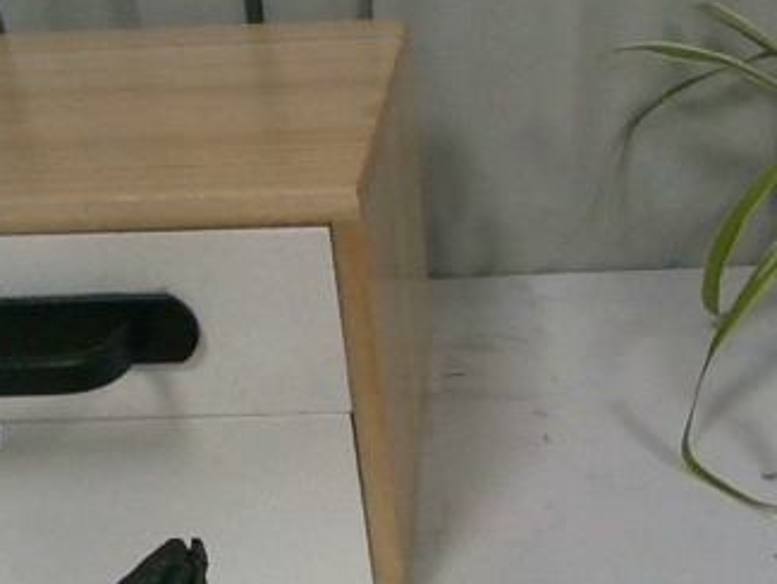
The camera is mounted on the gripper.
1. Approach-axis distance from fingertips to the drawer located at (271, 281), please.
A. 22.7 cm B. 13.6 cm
A
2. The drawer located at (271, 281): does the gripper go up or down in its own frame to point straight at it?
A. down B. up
A
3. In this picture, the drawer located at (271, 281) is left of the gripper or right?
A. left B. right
A
